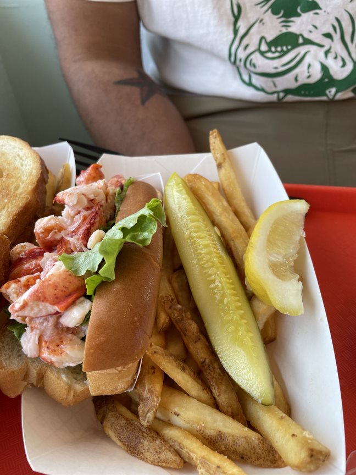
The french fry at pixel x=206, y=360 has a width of 10 mm.
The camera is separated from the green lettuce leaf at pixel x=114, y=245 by 300 mm.
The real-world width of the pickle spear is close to 25 mm.
